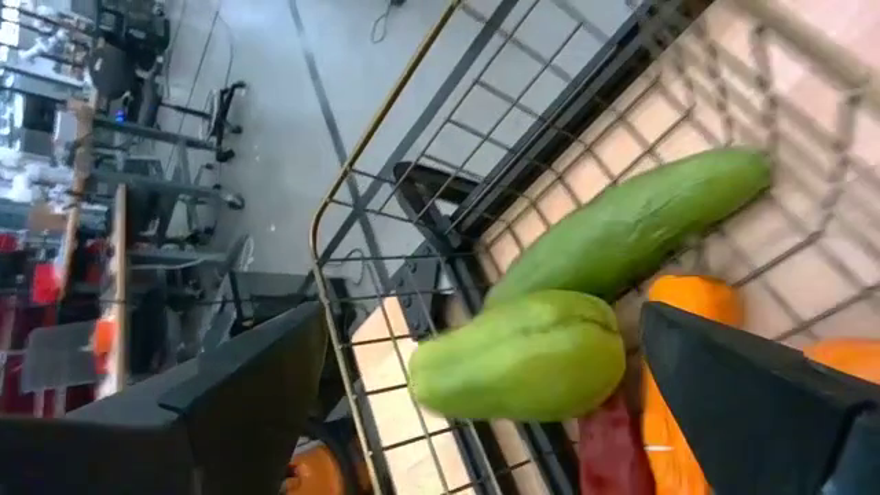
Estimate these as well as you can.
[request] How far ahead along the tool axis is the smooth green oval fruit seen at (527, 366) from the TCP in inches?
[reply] 3.1 inches
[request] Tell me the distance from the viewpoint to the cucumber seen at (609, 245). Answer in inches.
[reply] 8.4 inches
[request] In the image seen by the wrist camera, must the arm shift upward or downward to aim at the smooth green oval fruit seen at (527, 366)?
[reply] down
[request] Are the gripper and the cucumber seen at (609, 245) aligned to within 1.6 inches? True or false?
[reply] false
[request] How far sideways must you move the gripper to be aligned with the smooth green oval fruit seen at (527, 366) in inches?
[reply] 1.1 inches right
